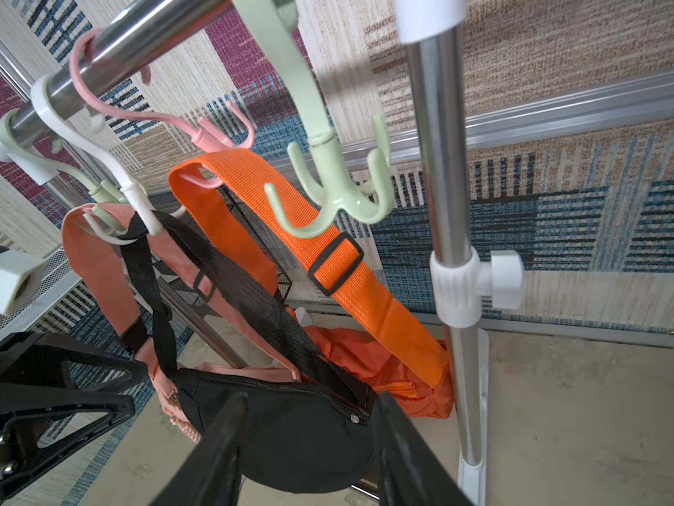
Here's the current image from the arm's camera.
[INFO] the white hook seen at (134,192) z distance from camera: 22 centimeters
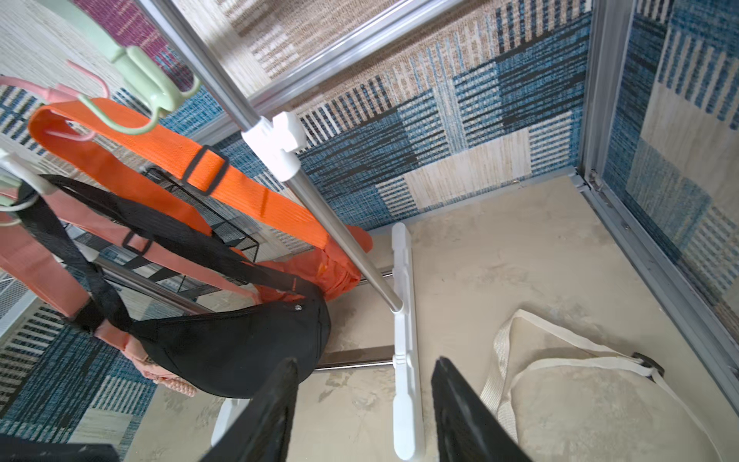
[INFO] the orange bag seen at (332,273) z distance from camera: 37 centimeters
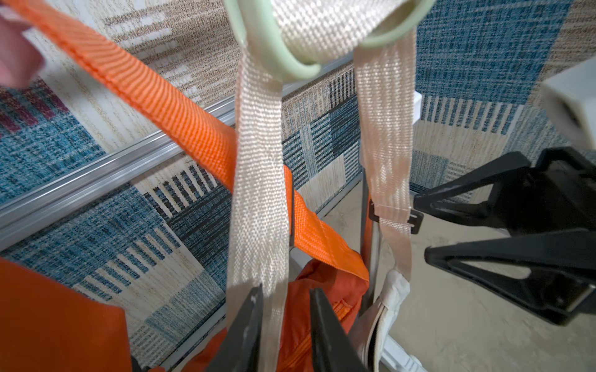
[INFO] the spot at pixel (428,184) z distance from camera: 60 centimeters
